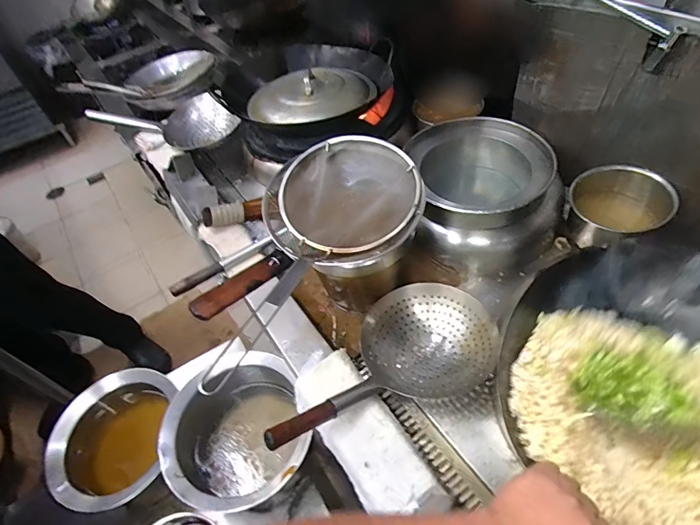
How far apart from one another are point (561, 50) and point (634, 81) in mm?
143

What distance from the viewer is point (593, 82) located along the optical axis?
2.609ft

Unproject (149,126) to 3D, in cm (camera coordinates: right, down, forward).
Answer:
(-59.9, -40.6, 122.7)

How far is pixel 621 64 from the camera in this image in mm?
748

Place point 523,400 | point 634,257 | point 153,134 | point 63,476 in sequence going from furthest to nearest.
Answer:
1. point 153,134
2. point 63,476
3. point 634,257
4. point 523,400

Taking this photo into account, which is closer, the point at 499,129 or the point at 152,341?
the point at 499,129

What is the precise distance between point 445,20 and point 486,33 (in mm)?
112

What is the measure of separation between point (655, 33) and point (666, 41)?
0.081ft

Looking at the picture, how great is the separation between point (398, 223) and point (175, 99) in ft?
3.682

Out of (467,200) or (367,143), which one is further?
(467,200)

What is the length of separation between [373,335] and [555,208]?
465 mm

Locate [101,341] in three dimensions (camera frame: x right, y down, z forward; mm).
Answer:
(-1051, 335, 1742)

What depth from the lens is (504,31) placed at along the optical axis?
1055 millimetres

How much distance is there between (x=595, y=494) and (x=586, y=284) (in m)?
0.300

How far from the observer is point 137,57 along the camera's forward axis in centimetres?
175.4

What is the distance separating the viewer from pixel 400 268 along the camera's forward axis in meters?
0.870

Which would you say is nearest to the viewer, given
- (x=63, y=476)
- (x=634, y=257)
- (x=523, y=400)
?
(x=523, y=400)

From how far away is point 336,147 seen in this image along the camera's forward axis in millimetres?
787

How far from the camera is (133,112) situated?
5.155 ft

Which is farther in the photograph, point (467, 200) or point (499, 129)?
point (467, 200)

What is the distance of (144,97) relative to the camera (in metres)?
1.433

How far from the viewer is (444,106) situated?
1107mm

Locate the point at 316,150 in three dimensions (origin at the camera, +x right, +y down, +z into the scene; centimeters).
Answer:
(-6.4, -21.1, 77.7)
